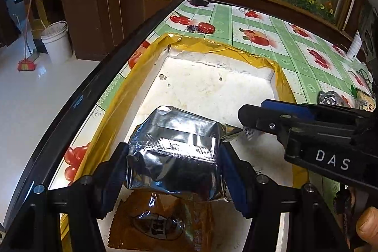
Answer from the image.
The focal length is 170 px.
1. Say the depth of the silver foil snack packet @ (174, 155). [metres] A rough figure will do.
Roughly 0.10 metres from the viewpoint.
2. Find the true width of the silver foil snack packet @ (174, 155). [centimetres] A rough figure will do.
I'd say 6 centimetres.
